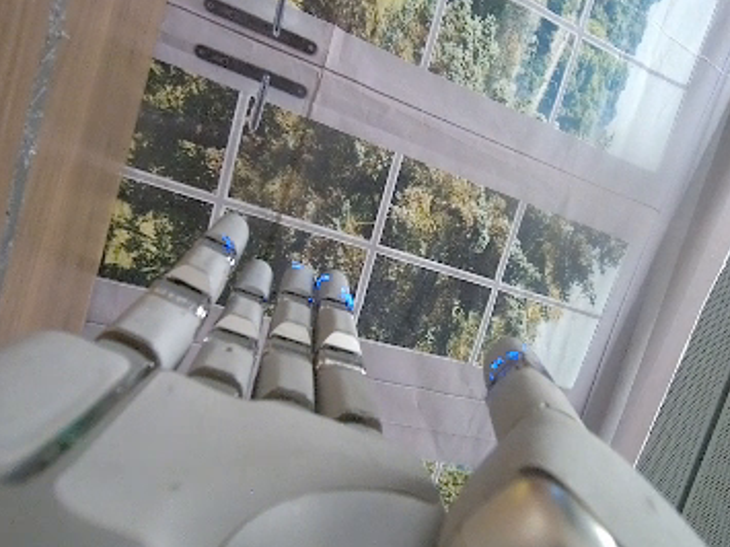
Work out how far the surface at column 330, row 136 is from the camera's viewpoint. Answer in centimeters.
56.2
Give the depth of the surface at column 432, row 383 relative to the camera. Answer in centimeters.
66.7
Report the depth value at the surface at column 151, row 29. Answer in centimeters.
45.5
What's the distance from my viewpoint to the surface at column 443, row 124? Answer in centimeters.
60.0
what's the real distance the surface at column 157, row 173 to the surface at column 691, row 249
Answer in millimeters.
777
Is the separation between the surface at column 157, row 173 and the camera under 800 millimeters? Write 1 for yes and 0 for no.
1
